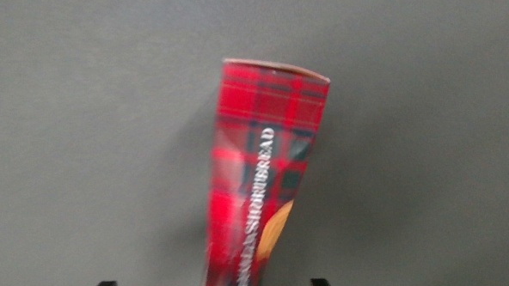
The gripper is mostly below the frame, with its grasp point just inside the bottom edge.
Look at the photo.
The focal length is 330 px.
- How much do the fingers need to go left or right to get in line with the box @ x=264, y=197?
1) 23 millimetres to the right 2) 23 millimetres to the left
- 1
